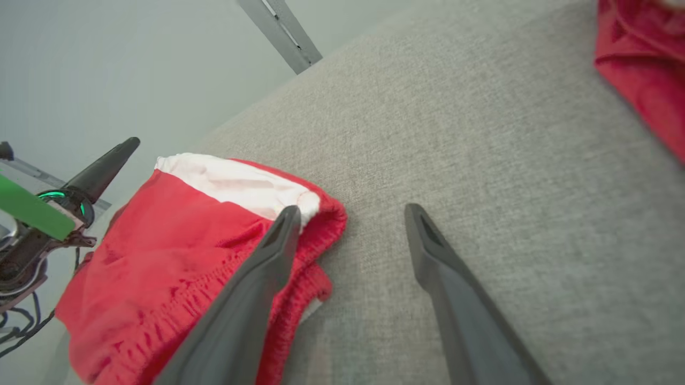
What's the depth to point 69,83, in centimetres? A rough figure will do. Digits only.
62

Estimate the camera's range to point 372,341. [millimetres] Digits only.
93

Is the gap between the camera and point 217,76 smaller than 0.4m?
No.

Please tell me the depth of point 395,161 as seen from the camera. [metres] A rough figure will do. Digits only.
0.13

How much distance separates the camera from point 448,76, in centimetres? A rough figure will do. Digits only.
14

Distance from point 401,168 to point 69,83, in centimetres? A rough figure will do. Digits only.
90

